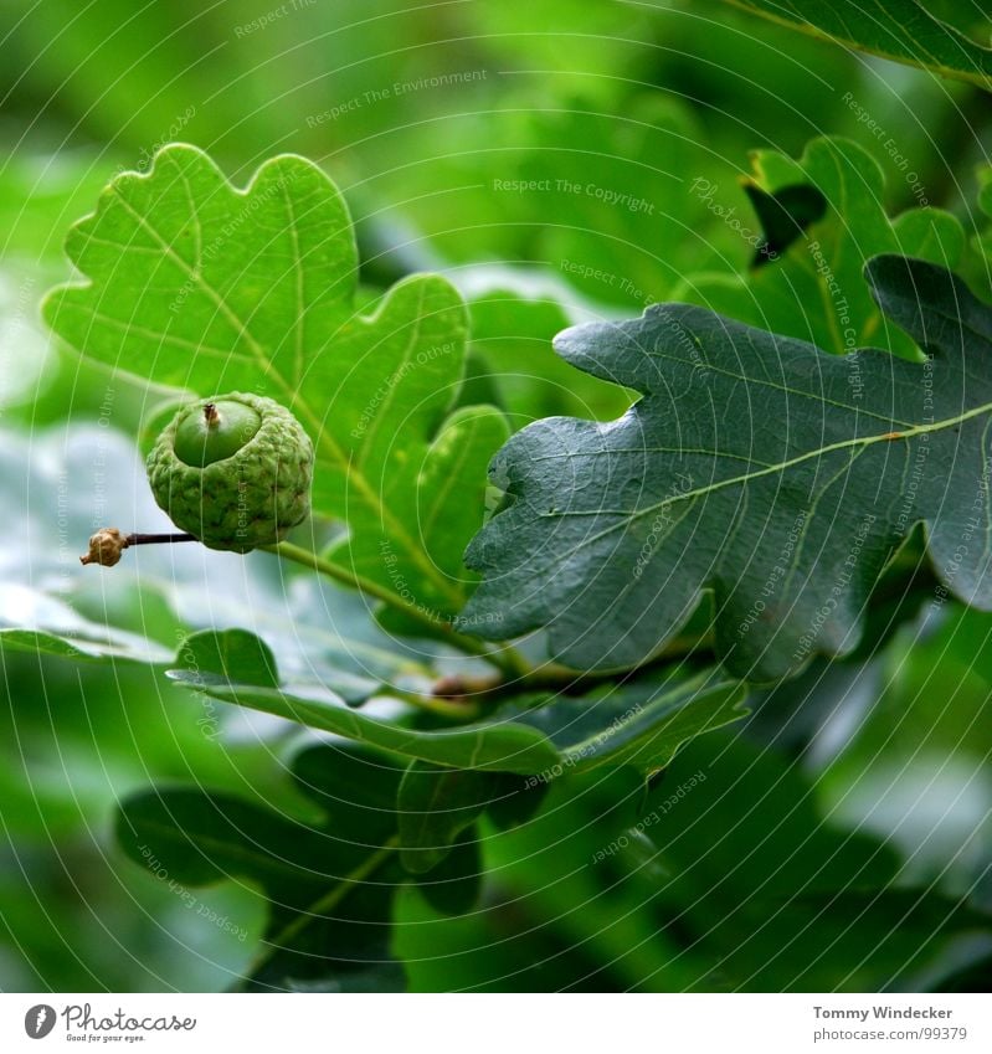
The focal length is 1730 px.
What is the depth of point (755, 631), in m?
0.174
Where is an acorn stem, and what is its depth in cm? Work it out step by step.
Position in the image: (119, 543)
Edges: (80, 558), (190, 534)
Apparent size = √((190 - 80)² + (558 - 534)²) = 113 px
Real size ≈ 1.1 cm
Distance from the camera = focal length · real size / apparent size = 1730 · 1.1 / 113 = 16.8 cm
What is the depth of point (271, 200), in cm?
18.6
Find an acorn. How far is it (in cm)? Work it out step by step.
Position in the image: (234, 471)
Edges: (148, 458), (311, 483)
Apparent size = √((311 - 148)² + (483 - 458)²) = 165 px
Real size ≈ 1.6 cm
Distance from the camera = focal length · real size / apparent size = 1730 · 1.6 / 165 = 16.8 cm
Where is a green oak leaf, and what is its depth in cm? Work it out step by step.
Position in the image: (507, 743)
Edges: (179, 683), (740, 713)
Apparent size = √((740 - 179)² + (713 - 683)²) = 562 px
Real size ≈ 5.8 cm
Distance from the camera = focal length · real size / apparent size = 1730 · 5.8 / 562 = 17.9 cm
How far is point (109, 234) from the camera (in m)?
0.184
